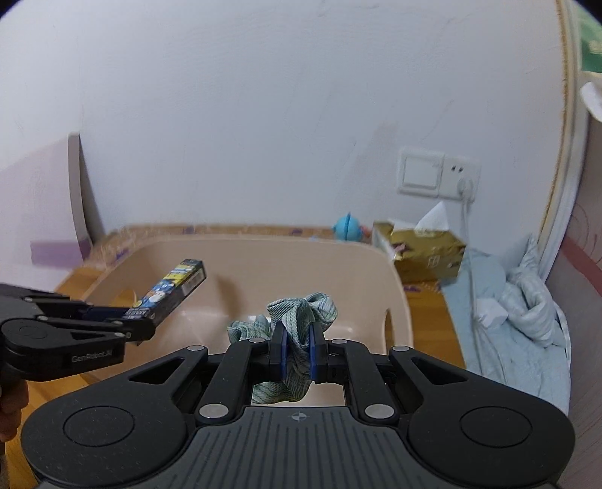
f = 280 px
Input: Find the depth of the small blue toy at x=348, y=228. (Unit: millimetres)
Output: around 468 millimetres
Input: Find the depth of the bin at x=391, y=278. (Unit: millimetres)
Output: around 251 millimetres
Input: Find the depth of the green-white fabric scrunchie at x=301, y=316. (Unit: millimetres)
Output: around 135 millimetres
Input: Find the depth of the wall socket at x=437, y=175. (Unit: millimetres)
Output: around 484 millimetres
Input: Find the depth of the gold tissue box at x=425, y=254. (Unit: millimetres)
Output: around 388 millimetres
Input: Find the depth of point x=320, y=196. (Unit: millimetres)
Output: around 556 millimetres
